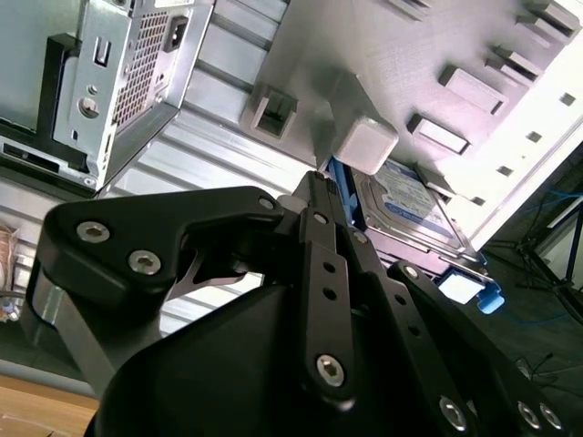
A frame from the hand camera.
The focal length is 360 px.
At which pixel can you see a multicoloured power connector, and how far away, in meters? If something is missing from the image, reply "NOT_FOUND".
NOT_FOUND
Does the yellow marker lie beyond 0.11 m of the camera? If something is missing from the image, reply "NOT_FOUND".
NOT_FOUND
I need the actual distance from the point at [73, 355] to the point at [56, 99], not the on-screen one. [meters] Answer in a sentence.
distance from the point at [73, 355] to the point at [56, 99] is roughly 0.134 m
